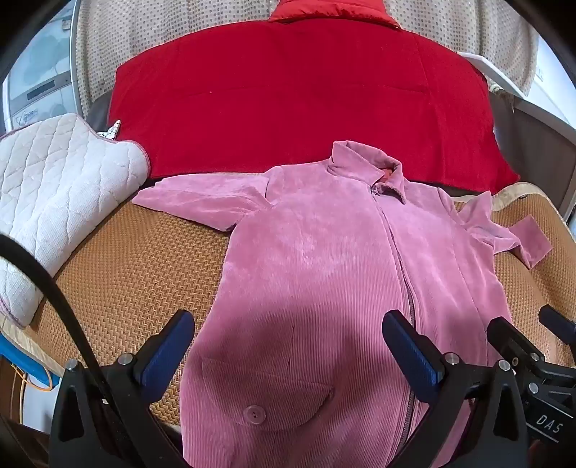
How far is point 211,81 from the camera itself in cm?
46.1

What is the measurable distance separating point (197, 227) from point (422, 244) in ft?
1.09

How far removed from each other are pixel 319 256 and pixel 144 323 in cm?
21.9

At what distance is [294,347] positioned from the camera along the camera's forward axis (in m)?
0.18

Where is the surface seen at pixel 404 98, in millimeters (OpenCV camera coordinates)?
(288, -357, 396)

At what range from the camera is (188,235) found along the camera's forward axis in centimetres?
30.6

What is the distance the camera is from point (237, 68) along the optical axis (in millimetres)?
444

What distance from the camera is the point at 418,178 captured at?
443 millimetres

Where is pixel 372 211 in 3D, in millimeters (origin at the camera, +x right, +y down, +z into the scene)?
(129, -50, 314)

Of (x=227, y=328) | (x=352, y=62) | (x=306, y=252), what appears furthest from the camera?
(x=352, y=62)

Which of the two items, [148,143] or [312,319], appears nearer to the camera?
[312,319]

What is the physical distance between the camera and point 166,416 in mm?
131

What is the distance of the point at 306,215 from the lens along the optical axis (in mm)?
323

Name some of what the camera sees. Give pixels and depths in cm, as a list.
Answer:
- woven straw mat [133, 274]: 25.0 cm
- pink corduroy jacket [324, 274]: 23.7 cm

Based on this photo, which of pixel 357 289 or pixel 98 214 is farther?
pixel 98 214

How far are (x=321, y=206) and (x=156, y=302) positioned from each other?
269 mm

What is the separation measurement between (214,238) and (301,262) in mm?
132

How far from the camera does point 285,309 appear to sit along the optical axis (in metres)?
0.21
